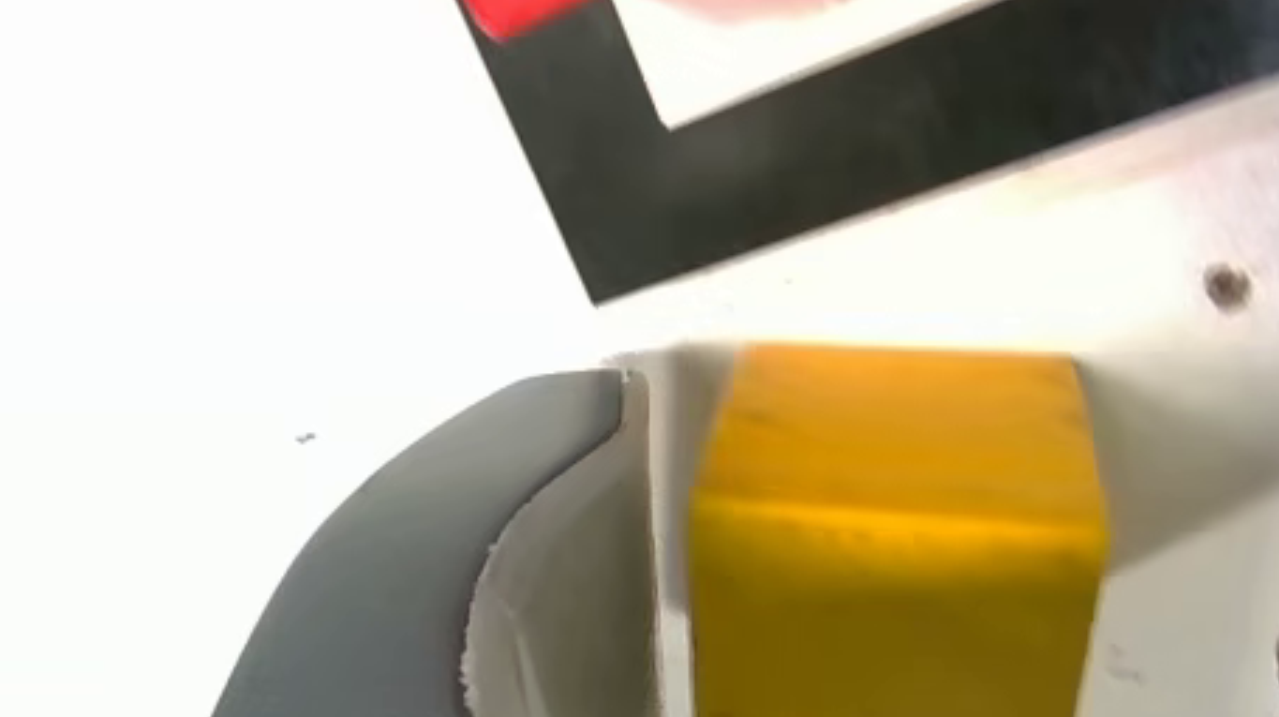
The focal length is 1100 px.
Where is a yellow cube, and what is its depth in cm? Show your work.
Pixel: (898, 515)
Endpoints: (690, 575), (1094, 592)
Span in the image = sqrt((1094 - 690)^2 + (592 - 575)^2) = 404 px
Physical span: about 3.9 cm
Depth = focal length * physical span / span in the image = 1100 * 3.9 / 404 = 10.6 cm
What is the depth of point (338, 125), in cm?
14.2
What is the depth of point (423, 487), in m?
0.098
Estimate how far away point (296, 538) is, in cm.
18.0
